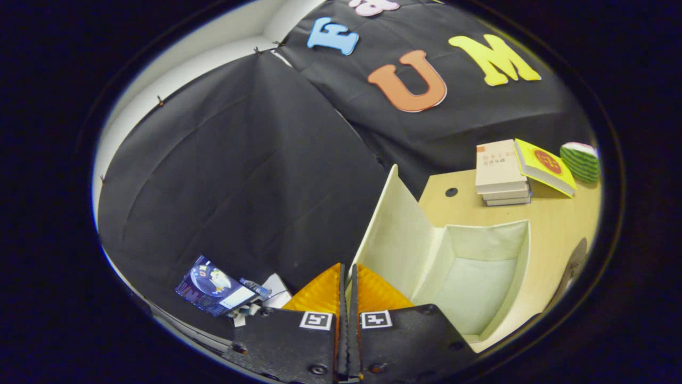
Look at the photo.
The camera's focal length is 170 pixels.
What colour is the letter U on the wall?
Orange-brown

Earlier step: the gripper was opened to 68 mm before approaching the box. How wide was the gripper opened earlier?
68 mm

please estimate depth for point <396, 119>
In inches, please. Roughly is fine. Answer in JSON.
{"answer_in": 31}

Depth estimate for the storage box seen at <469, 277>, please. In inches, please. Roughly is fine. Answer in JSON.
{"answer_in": 13}

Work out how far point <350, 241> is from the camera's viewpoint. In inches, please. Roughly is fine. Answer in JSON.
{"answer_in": 41}

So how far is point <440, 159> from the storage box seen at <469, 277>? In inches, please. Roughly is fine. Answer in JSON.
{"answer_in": 27}

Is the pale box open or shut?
The pale box is open, with its inside visible.

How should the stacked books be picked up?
Lift them one at a time from the top, gripping each firmly so the pile doesn't topple.

